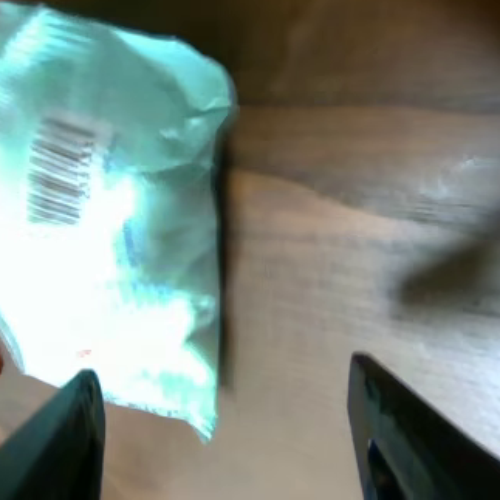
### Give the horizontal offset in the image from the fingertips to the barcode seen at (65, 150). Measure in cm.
left 2.5

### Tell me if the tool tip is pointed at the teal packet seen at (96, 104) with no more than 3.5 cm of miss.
No

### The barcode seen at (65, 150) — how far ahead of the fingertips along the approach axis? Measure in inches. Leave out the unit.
0.5

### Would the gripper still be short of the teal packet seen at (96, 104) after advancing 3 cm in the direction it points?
No

